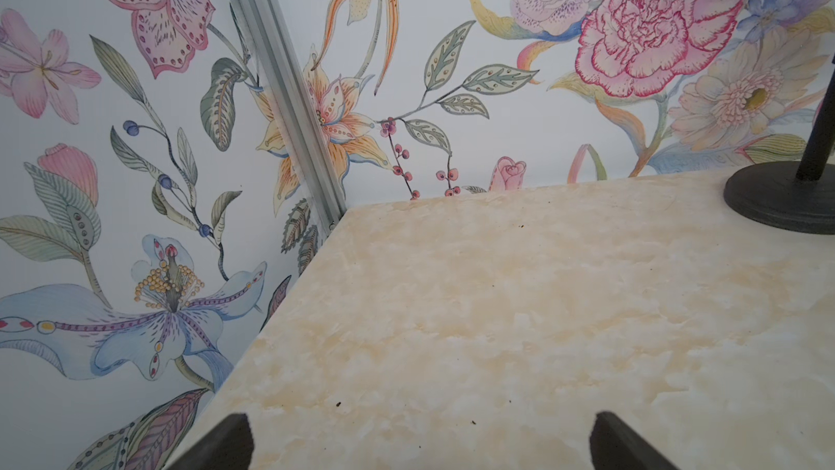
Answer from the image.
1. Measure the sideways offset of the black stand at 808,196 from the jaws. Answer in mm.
342 mm right
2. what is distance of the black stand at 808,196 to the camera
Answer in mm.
308 mm
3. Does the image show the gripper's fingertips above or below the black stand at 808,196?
below
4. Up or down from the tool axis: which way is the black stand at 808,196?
down
